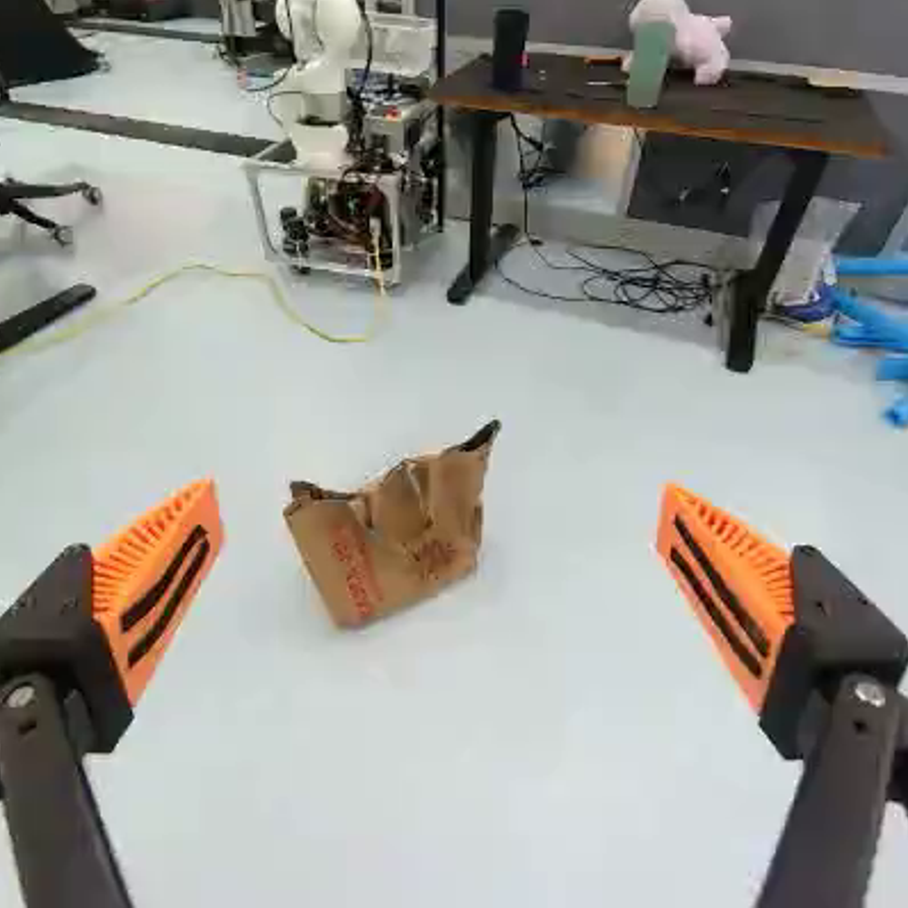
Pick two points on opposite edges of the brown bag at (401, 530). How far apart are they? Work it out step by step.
Actual size: about 31.8 cm
Opposite edges: (303, 560), (480, 507)
Size in the image = sqrt((480 - 303)^2 + (560 - 507)^2) = 185 px
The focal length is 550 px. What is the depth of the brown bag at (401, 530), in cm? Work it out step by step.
Depth = focal length * actual size / size in the image = 550 * 31.8 / 185 = 94.5 cm
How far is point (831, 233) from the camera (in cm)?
154.2
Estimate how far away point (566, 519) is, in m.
1.150
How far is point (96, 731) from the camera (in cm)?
11.5
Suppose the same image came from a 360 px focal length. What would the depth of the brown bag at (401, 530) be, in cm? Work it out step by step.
Depth = focal length * actual size / size in the image = 360 * 31.8 / 185 = 61.9 cm
